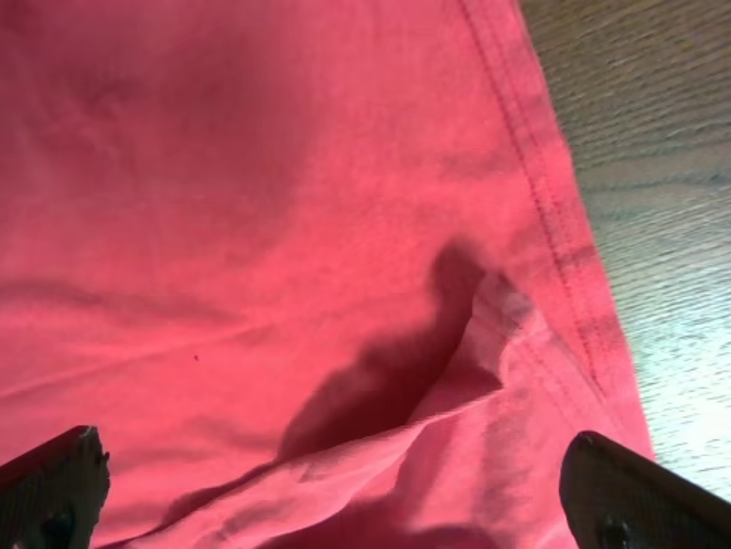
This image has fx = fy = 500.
distance from camera to the spot at (376, 392) (cm): 21.3
the spot at (143, 264) z distance from camera (cm): 20.6
depth reading for the spot at (408, 57) (cm): 17.7
which farther the spot at (267, 287) or the spot at (134, 476): spot at (134, 476)
